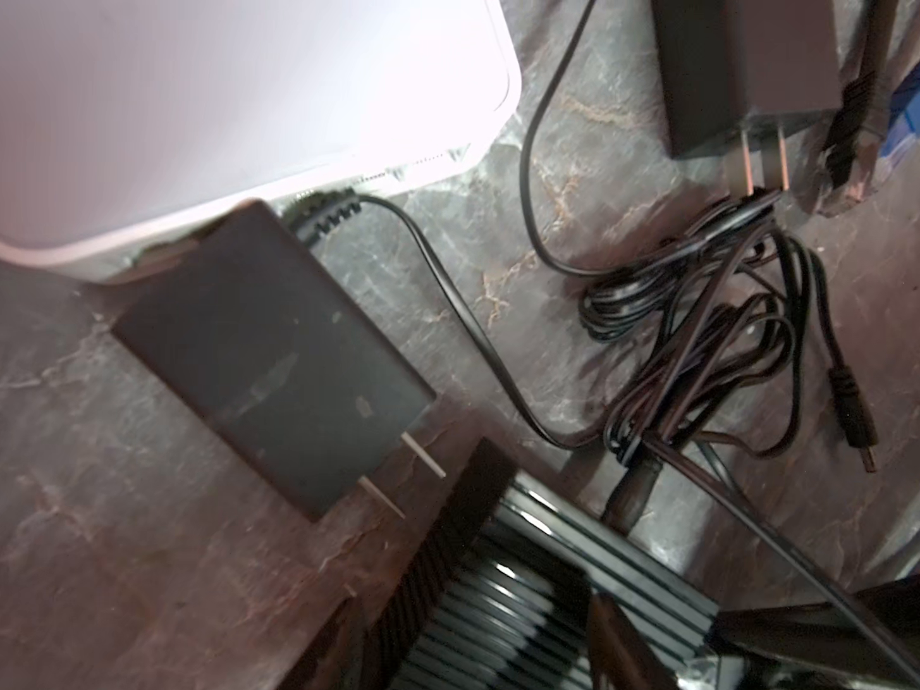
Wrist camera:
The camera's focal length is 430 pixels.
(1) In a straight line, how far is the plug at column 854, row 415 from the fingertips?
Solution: 14.5cm
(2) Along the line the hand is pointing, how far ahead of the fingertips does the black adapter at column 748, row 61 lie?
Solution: 6.3cm
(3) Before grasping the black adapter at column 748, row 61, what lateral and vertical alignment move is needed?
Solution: right by 6.8cm / up by 10.5cm
